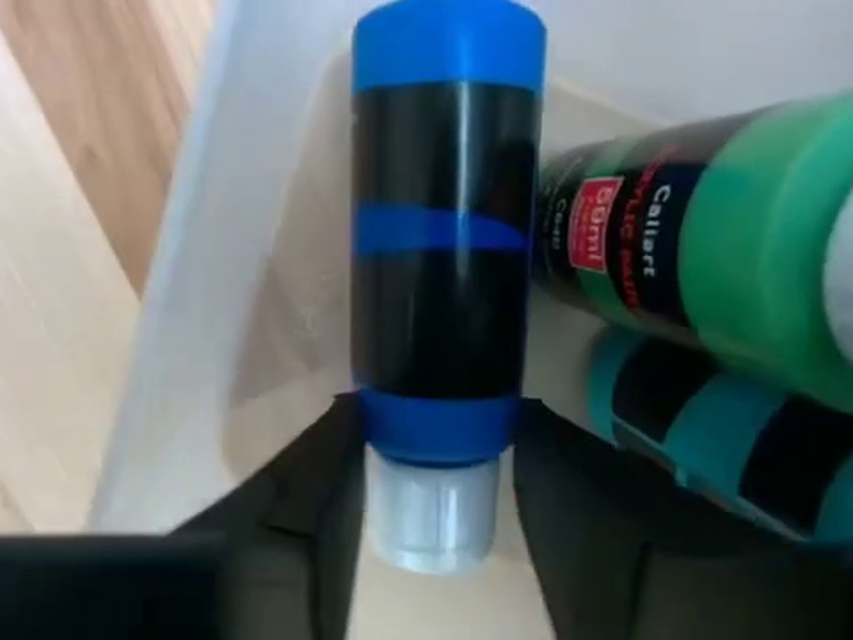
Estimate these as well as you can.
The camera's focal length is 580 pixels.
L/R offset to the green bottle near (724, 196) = 0.028 metres to the right
